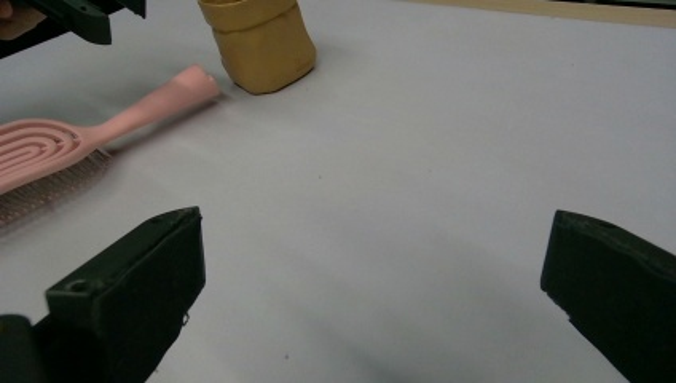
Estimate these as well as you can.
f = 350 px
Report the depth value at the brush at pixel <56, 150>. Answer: ~24.7 centimeters.
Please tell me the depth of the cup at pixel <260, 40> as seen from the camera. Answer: ~27.4 centimeters.
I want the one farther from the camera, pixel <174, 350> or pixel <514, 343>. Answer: Pixel <174, 350>.
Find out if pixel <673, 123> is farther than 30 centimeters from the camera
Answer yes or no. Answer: No.
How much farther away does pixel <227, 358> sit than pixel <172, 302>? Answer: ~8.5 centimeters.
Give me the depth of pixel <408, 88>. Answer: ~28.1 centimeters.
